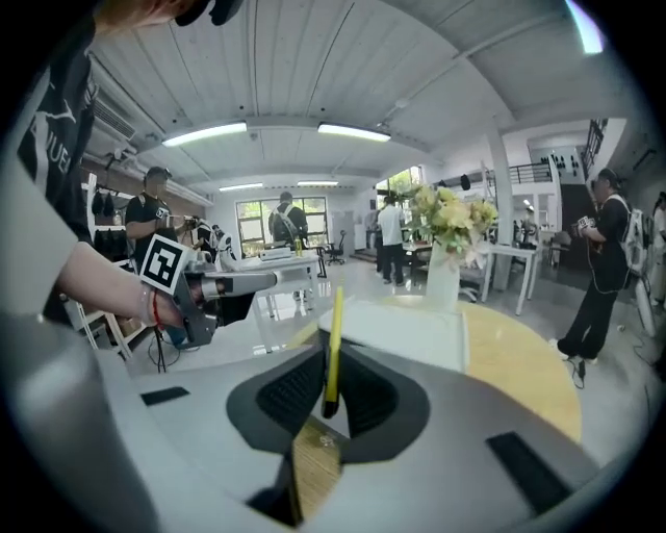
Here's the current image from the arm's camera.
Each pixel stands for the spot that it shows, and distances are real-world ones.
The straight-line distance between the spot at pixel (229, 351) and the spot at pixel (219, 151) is 3.71m.
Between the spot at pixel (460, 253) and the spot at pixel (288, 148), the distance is 3.94m.
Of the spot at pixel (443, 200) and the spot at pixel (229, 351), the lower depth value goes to the spot at pixel (443, 200).
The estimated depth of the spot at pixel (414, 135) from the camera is 2.58m.
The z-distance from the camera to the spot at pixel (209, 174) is 3.14m.
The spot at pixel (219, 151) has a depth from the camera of 2.37m.
